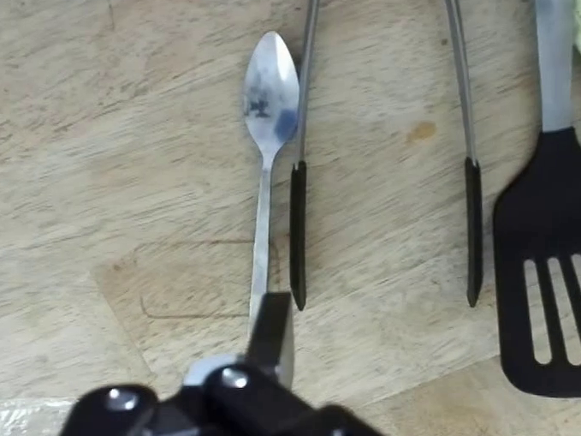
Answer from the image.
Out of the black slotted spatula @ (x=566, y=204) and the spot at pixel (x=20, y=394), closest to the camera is the black slotted spatula @ (x=566, y=204).
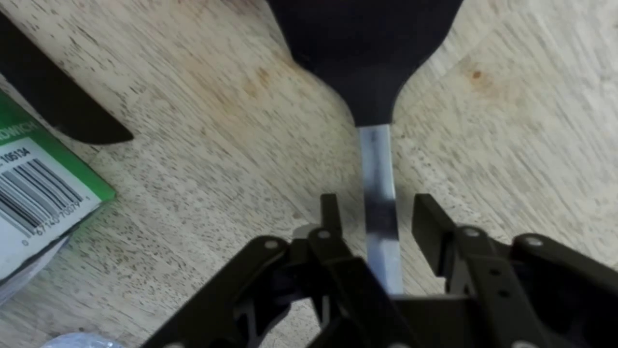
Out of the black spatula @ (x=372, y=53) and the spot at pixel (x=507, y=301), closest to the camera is the spot at pixel (x=507, y=301).
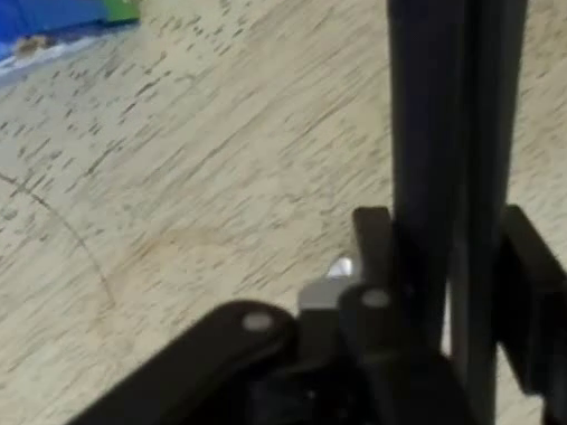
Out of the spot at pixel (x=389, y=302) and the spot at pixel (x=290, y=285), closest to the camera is the spot at pixel (x=389, y=302).
